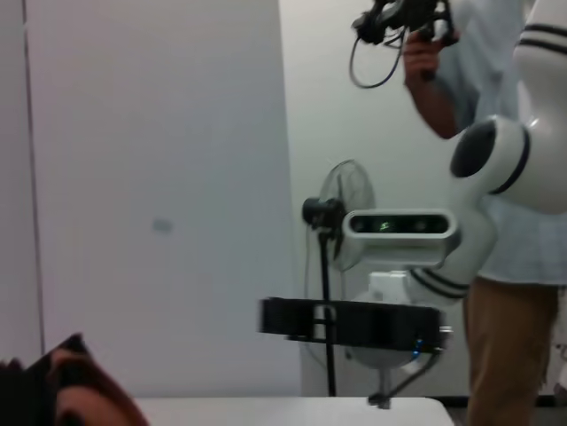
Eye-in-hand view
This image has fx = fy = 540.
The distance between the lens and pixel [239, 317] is 35 in.
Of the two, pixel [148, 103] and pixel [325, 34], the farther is pixel [325, 34].
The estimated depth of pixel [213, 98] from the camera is 34 in.
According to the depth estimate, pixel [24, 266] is 33 in from the camera.
